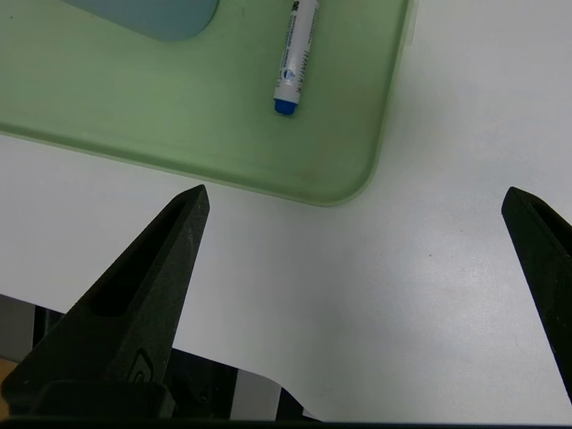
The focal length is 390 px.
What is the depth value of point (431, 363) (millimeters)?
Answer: 262 millimeters
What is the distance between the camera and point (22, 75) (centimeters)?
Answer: 31.6 centimeters
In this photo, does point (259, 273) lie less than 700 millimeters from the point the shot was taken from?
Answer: yep
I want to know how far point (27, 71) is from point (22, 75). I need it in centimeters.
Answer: 0.6 centimeters
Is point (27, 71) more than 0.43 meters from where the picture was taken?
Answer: nope
